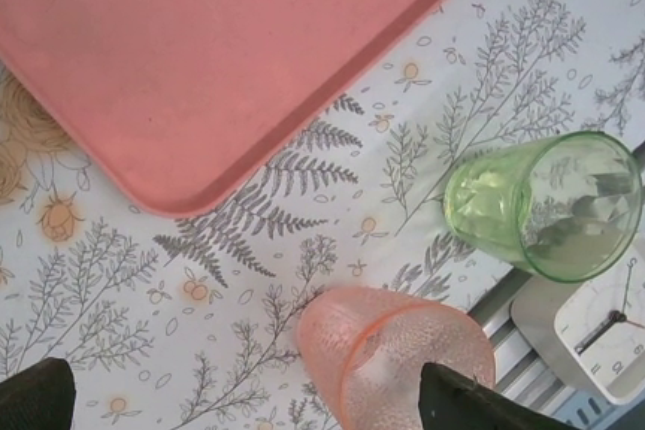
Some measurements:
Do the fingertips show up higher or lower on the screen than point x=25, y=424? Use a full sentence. The fingertips are higher in the frame.
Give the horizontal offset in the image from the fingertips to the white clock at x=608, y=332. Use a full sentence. The left/right displacement of the white clock at x=608, y=332 relative to the tool tip is 22.6 centimetres to the right.
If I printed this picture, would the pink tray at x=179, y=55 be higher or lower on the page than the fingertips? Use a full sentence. In the picture, the pink tray at x=179, y=55 appears higher than the fingertips.
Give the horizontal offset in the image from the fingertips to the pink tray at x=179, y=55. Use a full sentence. The left/right displacement of the pink tray at x=179, y=55 relative to the tool tip is 3.4 centimetres to the left.
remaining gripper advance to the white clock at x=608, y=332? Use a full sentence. Counting only the direction the gripper points, the white clock at x=608, y=332 is ahead of the jaw tips by 13.7 centimetres.
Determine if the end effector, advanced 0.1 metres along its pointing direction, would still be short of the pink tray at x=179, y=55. yes
